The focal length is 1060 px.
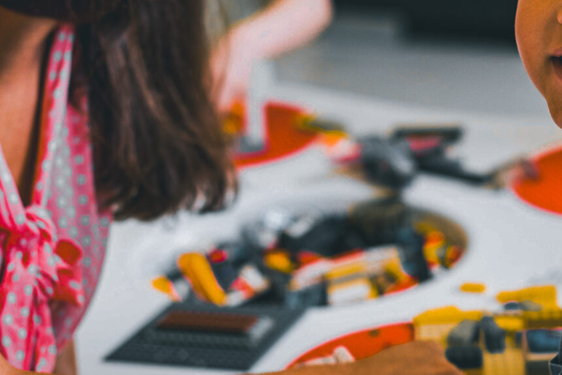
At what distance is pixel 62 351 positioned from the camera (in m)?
1.09

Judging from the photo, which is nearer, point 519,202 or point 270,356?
point 270,356

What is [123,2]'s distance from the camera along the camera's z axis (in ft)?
3.70

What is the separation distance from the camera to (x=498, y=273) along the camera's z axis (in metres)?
1.18

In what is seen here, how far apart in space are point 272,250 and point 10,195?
488 mm

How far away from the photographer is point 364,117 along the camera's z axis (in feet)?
5.63

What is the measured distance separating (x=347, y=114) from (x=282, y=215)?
352 millimetres

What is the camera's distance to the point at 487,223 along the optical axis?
4.29 ft

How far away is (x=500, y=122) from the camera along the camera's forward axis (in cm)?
165

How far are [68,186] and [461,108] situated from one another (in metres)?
2.53

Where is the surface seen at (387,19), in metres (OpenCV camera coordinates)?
(0.46, -0.72, 4.51)

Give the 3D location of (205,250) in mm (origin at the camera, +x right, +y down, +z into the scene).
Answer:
(-95, 80, 1378)

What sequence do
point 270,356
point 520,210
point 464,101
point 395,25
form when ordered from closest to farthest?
1. point 270,356
2. point 520,210
3. point 464,101
4. point 395,25

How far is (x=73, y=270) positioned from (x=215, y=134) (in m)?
0.31

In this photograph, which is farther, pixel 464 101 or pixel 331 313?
pixel 464 101

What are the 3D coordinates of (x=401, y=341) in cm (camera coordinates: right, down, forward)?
(12, 16, 107)

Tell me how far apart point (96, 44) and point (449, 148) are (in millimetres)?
603

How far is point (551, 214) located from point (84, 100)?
583 millimetres

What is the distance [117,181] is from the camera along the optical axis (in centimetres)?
115

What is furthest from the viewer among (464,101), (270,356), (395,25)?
(395,25)

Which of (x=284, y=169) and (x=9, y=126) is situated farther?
(x=284, y=169)

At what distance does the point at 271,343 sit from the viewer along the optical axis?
3.52 feet

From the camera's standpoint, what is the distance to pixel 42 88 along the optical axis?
3.62ft
